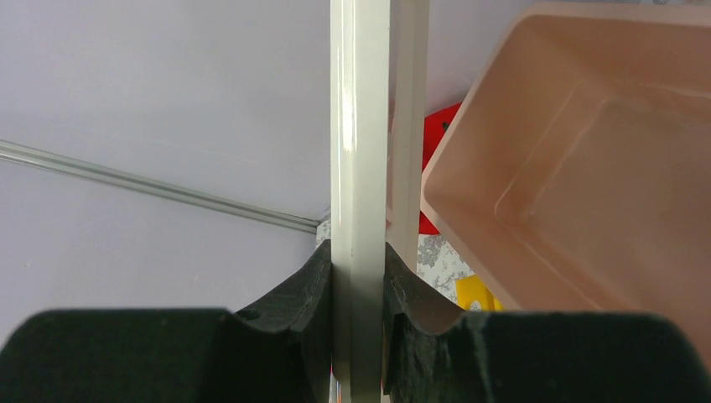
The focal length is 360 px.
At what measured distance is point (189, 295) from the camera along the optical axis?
2.688 ft

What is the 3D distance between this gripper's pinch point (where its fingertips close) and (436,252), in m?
0.43

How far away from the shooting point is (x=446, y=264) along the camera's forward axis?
20.92 inches

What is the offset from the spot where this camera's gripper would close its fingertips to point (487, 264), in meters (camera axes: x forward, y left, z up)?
(0.145, -0.105, -0.030)

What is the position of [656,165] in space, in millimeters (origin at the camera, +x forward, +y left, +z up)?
(329, -273, 37)

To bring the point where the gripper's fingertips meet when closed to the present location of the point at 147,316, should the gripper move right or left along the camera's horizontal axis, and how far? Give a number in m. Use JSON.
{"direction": "left", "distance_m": 0.019}

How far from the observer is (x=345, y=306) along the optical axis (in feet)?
0.34

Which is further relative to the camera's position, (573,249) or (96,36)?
(96,36)

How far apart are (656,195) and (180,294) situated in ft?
2.80

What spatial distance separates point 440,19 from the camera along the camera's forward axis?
446mm

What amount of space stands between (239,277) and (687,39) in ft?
2.89

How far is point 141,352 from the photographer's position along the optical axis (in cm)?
3.1

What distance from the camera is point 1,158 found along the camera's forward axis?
2.407 ft

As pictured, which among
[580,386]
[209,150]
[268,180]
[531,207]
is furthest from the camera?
[268,180]

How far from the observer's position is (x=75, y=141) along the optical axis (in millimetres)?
713

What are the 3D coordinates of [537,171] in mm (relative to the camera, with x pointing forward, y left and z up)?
(415, -206, 39)

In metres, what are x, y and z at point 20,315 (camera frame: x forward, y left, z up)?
(0.664, 0.626, -0.202)

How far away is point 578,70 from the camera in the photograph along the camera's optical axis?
35.6cm

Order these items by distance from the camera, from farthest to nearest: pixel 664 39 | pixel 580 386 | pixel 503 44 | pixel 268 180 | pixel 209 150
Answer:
pixel 268 180 > pixel 209 150 > pixel 503 44 > pixel 664 39 > pixel 580 386

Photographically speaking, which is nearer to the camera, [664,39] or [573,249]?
[664,39]

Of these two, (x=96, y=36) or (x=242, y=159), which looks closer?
(x=96, y=36)

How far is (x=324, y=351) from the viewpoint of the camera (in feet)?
0.32

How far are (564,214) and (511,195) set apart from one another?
0.06 meters

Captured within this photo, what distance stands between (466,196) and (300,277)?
332 millimetres

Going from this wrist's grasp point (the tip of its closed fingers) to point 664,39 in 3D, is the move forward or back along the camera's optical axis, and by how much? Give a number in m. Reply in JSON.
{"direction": "forward", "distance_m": 0.080}

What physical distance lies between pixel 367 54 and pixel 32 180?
37.19 inches

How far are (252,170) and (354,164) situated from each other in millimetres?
726
